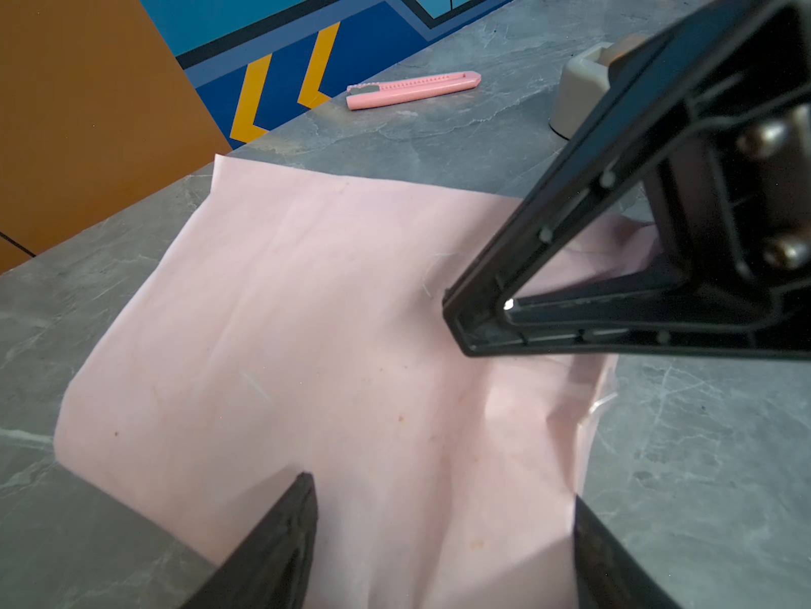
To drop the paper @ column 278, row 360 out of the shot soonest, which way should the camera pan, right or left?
right
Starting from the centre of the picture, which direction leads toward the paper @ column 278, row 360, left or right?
left
